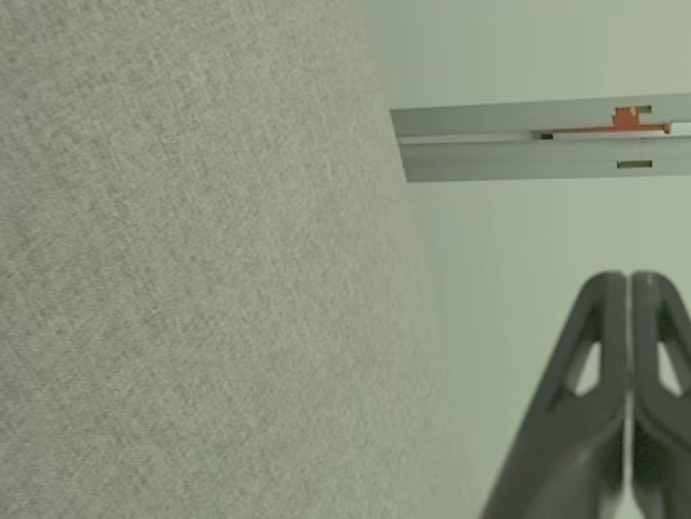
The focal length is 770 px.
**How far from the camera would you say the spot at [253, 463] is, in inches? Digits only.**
11.1

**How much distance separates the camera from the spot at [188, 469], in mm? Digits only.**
250

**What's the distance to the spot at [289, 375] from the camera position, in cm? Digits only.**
30.3

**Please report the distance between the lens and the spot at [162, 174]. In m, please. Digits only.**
0.244

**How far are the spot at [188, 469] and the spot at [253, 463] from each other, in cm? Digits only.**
3.5

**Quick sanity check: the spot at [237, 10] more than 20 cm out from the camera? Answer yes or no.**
yes

